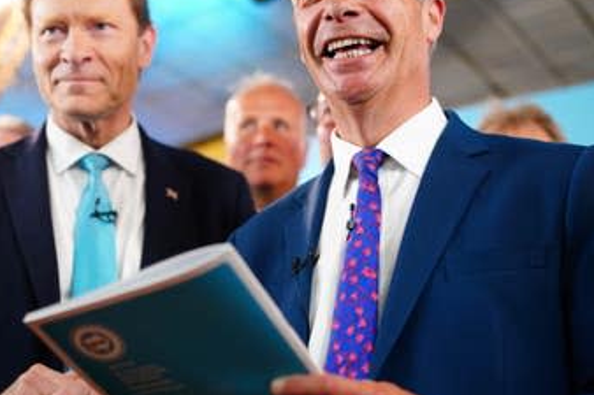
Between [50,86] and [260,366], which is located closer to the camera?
[260,366]

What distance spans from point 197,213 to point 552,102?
3916 millimetres

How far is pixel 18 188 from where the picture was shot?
82.3 inches

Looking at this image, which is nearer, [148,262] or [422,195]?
[422,195]

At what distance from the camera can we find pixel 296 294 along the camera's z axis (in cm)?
171

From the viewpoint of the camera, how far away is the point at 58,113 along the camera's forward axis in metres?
2.22

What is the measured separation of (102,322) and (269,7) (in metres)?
6.74

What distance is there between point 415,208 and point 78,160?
0.98 meters

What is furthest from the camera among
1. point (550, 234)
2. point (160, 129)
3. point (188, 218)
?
point (160, 129)

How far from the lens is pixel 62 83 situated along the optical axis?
219cm

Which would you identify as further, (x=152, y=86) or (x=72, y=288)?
(x=152, y=86)

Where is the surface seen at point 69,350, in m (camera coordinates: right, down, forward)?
(-0.28, 0.19, 1.09)

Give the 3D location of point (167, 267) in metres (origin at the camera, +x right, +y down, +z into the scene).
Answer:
(-0.14, 0.08, 0.99)

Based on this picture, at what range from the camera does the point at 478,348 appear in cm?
144

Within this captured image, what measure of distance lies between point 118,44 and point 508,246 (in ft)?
3.95

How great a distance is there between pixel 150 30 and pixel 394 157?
1033mm

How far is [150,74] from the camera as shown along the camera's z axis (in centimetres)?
855

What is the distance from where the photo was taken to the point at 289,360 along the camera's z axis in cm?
102

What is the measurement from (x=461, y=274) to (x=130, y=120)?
1180 millimetres

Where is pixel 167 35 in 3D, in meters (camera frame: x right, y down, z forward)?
(-1.14, -1.43, 7.85)

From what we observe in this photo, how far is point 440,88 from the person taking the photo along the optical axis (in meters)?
8.99

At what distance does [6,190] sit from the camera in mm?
2084

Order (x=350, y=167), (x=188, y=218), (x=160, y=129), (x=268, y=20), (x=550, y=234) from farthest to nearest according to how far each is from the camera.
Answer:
(x=160, y=129), (x=268, y=20), (x=188, y=218), (x=350, y=167), (x=550, y=234)
